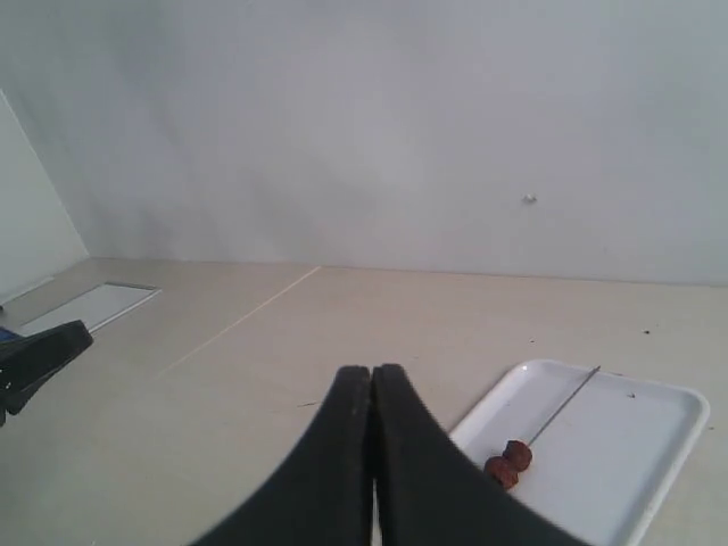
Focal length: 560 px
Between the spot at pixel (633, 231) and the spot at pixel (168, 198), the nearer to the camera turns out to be the spot at pixel (633, 231).
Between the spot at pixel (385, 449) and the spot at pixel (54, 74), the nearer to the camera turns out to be the spot at pixel (385, 449).
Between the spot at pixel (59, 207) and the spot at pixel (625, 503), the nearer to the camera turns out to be the spot at pixel (625, 503).
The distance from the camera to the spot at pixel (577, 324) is 66.7 cm.
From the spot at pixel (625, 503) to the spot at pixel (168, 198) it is 107.9 cm.
